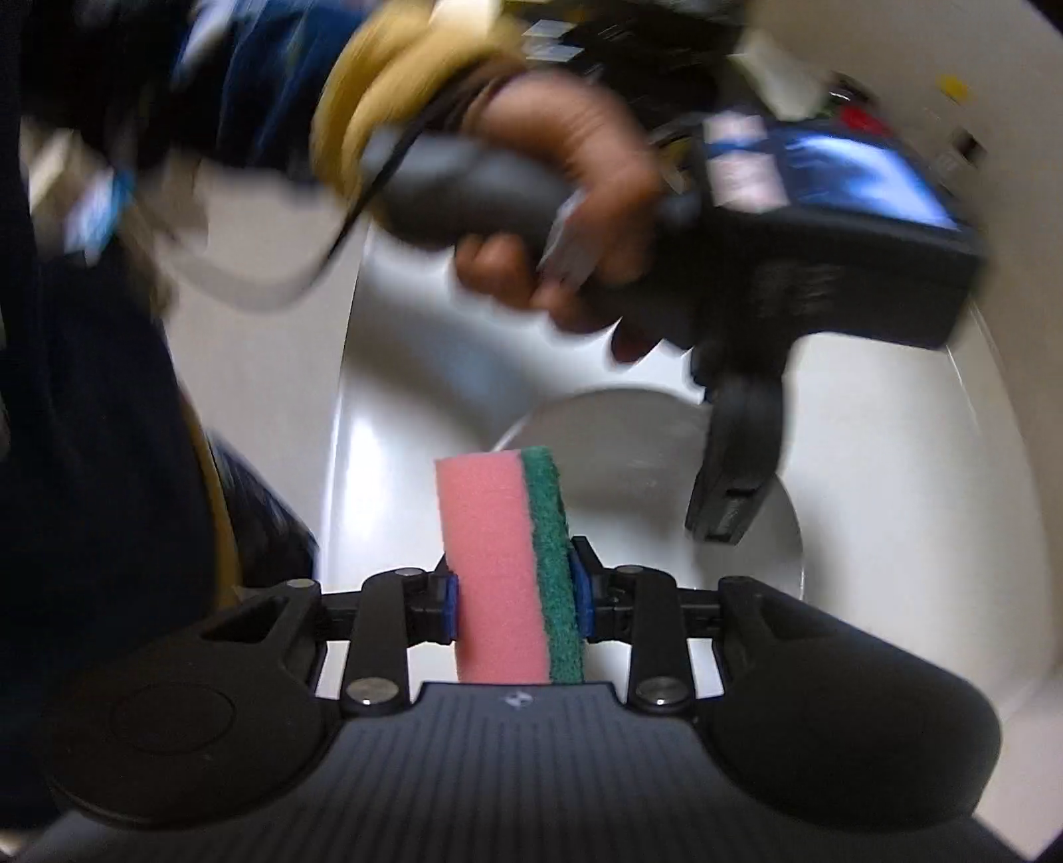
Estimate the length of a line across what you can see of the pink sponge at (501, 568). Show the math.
Physical size ≈ 1.8 cm
Opposite edges: (455, 574), (536, 565)
Apparent size = √((536 − 455)² + (574 − 565)²) = 81 px
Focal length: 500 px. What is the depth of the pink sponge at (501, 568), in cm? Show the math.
Distance = focal length × physical size / apparent size = 500 × 1.8 / 81 = 11.1 cm
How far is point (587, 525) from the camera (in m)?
0.282
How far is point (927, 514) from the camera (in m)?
0.321
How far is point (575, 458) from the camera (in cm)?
27.6
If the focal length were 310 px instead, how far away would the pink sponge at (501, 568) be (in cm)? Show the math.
Distance = focal length × physical size / apparent size = 310 × 1.8 / 81 = 6.9 cm
